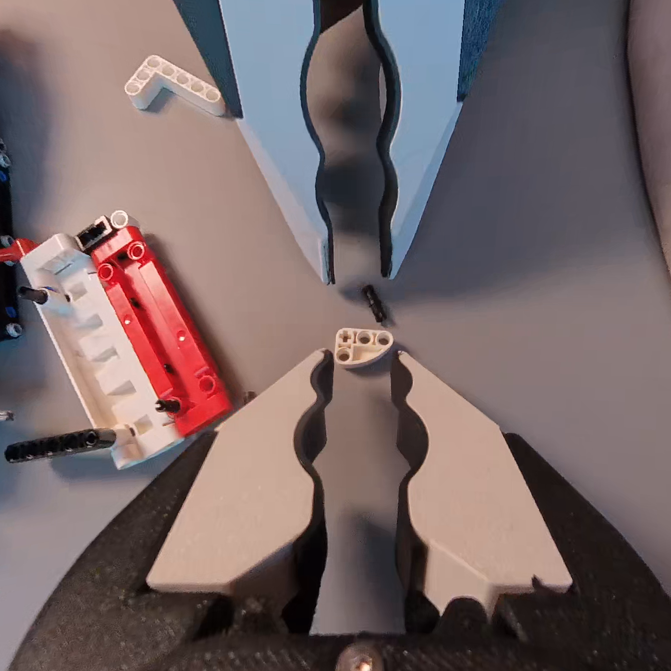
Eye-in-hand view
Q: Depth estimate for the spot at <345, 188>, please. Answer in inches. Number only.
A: 8
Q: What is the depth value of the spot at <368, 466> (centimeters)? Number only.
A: 16
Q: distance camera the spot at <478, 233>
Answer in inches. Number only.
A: 7
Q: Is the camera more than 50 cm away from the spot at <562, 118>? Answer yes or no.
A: No
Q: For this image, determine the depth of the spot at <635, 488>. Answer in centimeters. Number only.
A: 15
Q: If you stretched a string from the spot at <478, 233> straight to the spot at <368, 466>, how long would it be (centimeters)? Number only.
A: 12
